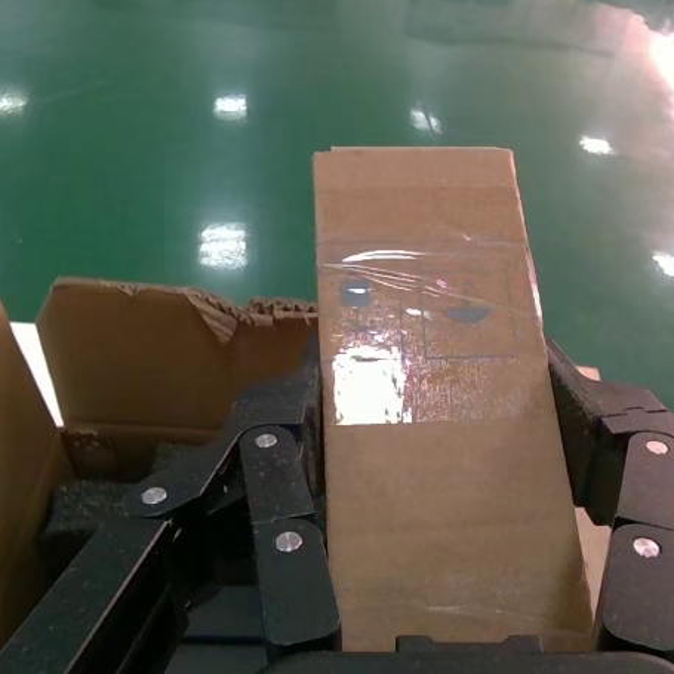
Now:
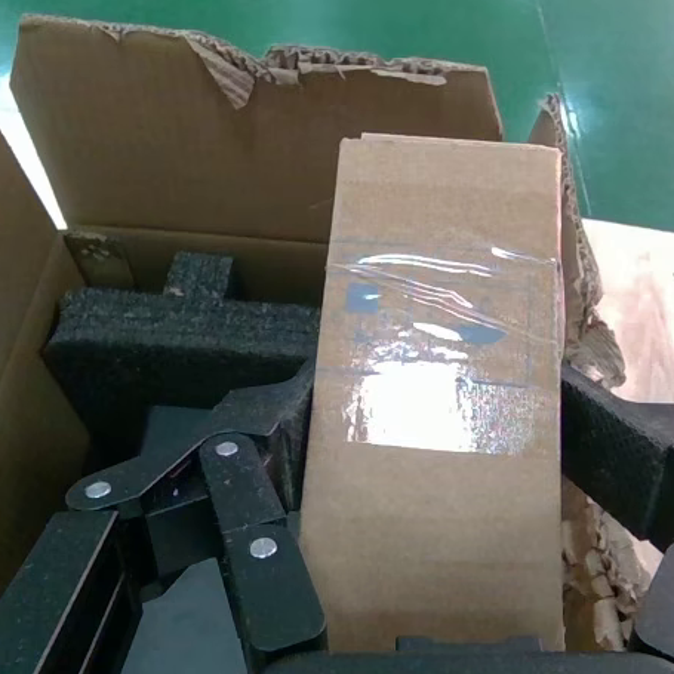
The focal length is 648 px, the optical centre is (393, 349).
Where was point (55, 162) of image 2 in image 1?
[65, 379]
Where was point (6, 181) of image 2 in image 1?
[24, 403]
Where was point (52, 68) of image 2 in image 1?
[73, 316]
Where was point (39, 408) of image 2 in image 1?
[34, 594]
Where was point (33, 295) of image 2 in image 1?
[36, 494]
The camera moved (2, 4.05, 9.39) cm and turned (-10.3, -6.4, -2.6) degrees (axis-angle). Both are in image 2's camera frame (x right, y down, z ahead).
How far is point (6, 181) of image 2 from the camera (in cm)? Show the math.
Same point in image 1: (24, 403)
Lens distortion: small
With the camera's turn undone = (24, 403) rotated by (10.3, 6.4, 2.6) degrees = (114, 272)
Shift in x = 114 - 6 = 108 px
Pixels from centre = 114 - 393 = -279 px
Depth = (focal length * move right - pixels from centre * move ahead) / shift = (648 * 2 - (-279) * 9.39) / 108 = (1296 - (-2619.81)) / 108 = 3915.81 / 108 = 36.3 cm
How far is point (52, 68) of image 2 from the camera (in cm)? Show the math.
Same point in image 1: (73, 316)
Lens distortion: small
With the camera's turn undone = (73, 316) rotated by (10.3, 6.4, 2.6) degrees = (156, 188)
Shift in y = 188 - 68 = 120 px
Pixels from centre = 188 - 349 = -161 px
Depth = (focal length * move down - pixels from centre * move ahead) / shift = (648 * 4.05 - (-161) * 9.39) / 120 = (2624.4 - (-1511.79)) / 120 = 4136.19 / 120 = 34.5 cm
